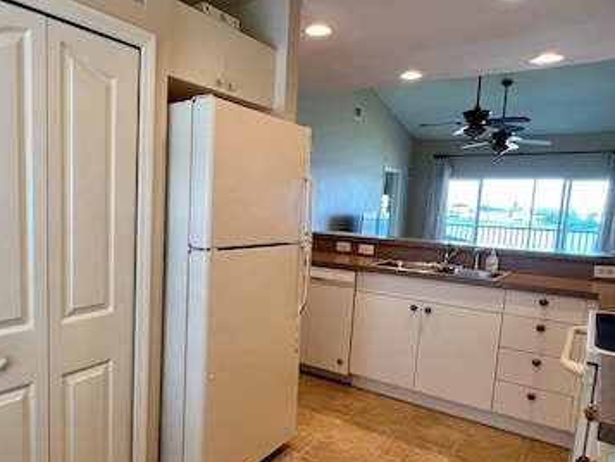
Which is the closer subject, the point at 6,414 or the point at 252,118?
the point at 6,414

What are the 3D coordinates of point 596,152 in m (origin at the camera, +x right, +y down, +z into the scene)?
(4.46, -1.20, 8.63)

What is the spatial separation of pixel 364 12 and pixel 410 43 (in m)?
0.63

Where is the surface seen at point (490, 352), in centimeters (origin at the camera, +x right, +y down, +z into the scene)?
(105, 74, 300)

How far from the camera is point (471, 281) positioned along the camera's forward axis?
3008 millimetres

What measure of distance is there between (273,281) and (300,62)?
2065 mm

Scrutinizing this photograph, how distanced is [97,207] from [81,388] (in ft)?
2.10

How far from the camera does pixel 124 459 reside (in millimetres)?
1671

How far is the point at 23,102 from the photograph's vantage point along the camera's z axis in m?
1.24

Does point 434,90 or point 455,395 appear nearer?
point 455,395

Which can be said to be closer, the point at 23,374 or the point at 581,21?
the point at 23,374

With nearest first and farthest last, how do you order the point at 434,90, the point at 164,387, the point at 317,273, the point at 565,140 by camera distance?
the point at 164,387 → the point at 317,273 → the point at 434,90 → the point at 565,140

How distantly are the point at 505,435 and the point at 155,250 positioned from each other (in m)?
2.43

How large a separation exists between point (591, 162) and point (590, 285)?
21.2 ft

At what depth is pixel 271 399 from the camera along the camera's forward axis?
2221 mm

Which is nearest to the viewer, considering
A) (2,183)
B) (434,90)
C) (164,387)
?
(2,183)

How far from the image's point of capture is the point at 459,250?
3706 millimetres

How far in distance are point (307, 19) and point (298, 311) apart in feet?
5.27

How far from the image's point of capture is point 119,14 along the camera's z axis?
154cm

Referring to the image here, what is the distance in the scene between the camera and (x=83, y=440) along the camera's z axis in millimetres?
1494

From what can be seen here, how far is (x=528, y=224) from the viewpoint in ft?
30.6

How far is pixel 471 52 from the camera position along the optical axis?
3.35m

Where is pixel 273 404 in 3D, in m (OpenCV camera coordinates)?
(-0.18, 0.85, 2.24)
